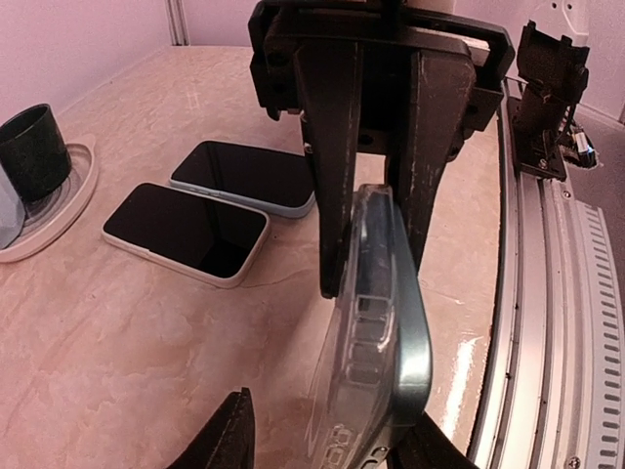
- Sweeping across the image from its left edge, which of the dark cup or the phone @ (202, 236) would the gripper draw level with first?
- the dark cup
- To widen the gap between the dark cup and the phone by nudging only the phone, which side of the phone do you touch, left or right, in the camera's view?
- left
